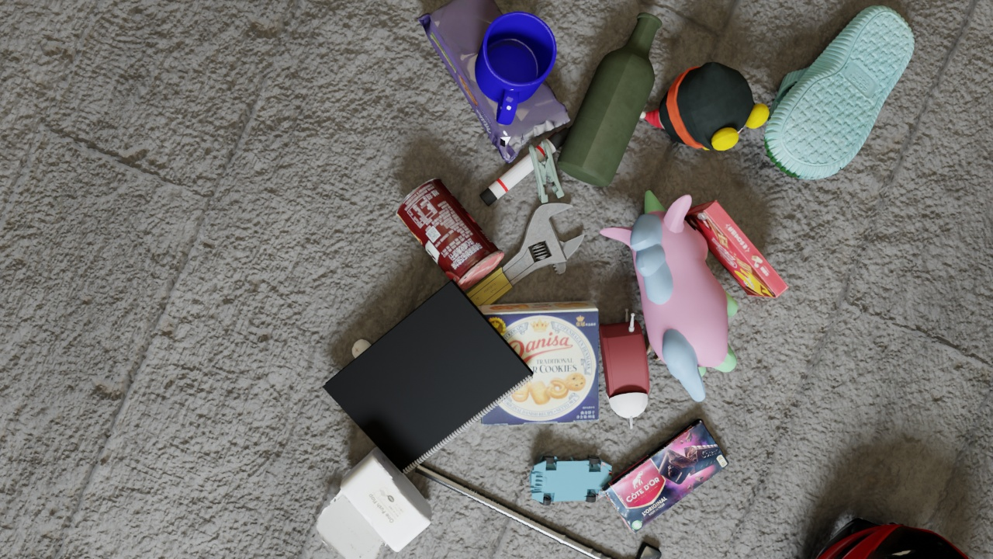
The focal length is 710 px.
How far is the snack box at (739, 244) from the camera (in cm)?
85.5
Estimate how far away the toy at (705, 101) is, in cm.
84.7
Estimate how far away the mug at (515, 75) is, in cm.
78.9
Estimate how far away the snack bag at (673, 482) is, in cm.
89.1
